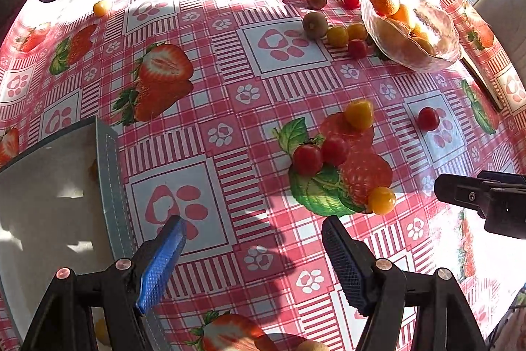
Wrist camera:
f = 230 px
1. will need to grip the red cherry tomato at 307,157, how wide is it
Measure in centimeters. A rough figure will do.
Approximately 2 cm.
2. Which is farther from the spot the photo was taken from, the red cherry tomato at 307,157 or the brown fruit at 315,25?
The brown fruit lies farther out.
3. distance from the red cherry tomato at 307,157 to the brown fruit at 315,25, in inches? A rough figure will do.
Looks like 5 in.
